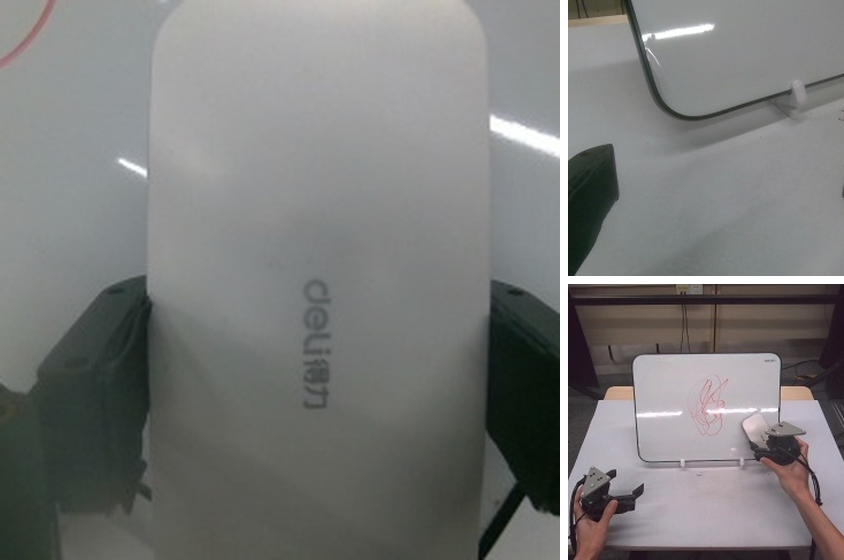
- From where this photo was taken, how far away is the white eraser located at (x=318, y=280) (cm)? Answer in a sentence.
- The distance from the camera to the white eraser located at (x=318, y=280) is 8.5 centimetres.
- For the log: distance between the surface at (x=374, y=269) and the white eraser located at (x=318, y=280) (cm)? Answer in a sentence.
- The actual distance between the surface at (x=374, y=269) and the white eraser located at (x=318, y=280) is close to 0.9 centimetres.
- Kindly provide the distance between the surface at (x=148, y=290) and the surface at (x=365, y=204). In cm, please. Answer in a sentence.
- distance from the surface at (x=148, y=290) to the surface at (x=365, y=204) is roughly 4.0 centimetres
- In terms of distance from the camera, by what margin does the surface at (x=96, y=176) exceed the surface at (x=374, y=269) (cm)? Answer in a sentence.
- The surface at (x=96, y=176) sits deeper in the scene than the surface at (x=374, y=269), by 4.7 centimetres.
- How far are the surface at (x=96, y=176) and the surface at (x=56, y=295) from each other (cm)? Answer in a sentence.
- The 3D distance between the surface at (x=96, y=176) and the surface at (x=56, y=295) comes to 3.4 centimetres.
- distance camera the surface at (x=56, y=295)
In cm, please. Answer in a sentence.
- The camera is separated from the surface at (x=56, y=295) by 13.7 centimetres.
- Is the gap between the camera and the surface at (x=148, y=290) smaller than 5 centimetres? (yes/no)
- No.
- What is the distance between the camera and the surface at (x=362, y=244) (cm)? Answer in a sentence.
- The depth of the surface at (x=362, y=244) is 8.5 centimetres.
